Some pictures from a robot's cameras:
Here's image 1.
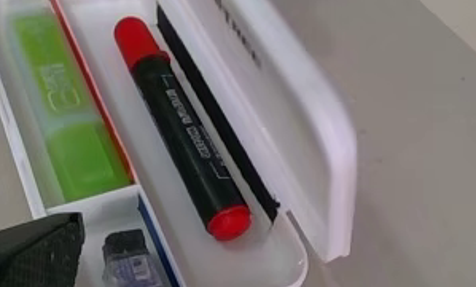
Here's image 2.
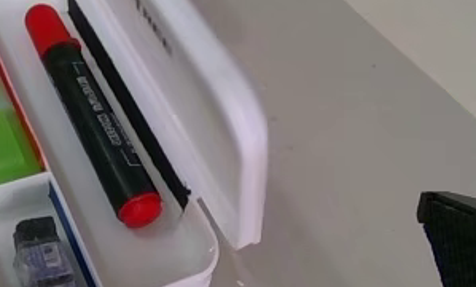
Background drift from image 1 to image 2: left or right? left
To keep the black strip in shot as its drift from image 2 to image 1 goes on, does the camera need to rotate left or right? right
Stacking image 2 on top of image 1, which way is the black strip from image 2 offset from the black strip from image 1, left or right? left
